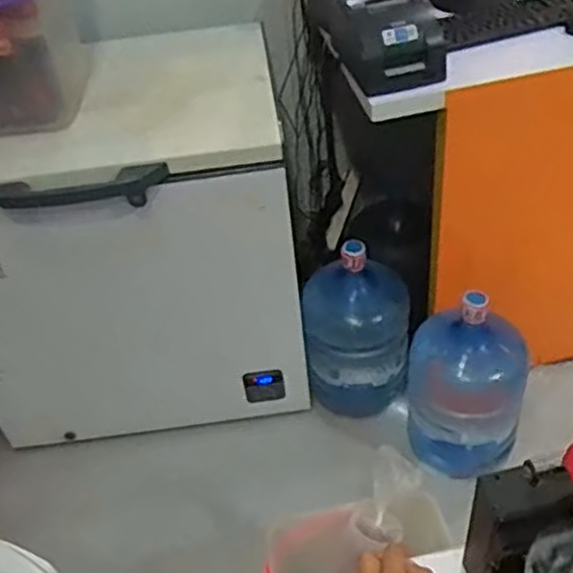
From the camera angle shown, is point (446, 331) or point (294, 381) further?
point (294, 381)

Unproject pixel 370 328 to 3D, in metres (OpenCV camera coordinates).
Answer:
(0.204, 0.100, 1.728)

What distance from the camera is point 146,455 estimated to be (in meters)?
1.83

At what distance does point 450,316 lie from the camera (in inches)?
62.80

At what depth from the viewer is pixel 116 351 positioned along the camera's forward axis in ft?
6.25

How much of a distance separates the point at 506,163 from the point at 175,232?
2.321 feet

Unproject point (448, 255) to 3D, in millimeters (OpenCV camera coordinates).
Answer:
(370, -70, 1632)

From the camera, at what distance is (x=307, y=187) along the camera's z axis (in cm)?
211.8

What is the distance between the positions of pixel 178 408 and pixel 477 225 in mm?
915

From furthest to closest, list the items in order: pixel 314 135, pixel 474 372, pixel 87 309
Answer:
pixel 314 135 > pixel 87 309 > pixel 474 372

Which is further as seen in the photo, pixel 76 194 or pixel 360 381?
pixel 360 381

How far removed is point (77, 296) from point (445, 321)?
2.849 feet

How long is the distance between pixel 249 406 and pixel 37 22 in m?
1.00

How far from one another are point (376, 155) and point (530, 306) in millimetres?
684

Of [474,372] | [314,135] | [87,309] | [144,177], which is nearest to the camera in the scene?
[144,177]

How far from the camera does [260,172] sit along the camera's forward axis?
1412 millimetres

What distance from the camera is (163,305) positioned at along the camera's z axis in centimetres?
174.7

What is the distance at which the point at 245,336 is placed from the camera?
1.79 metres

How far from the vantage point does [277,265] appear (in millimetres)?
1636

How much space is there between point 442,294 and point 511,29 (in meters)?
0.60

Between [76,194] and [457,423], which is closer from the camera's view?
[76,194]

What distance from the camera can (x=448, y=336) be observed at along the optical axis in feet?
5.33

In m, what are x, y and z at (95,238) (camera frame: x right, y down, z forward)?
(-0.409, -0.102, 1.546)
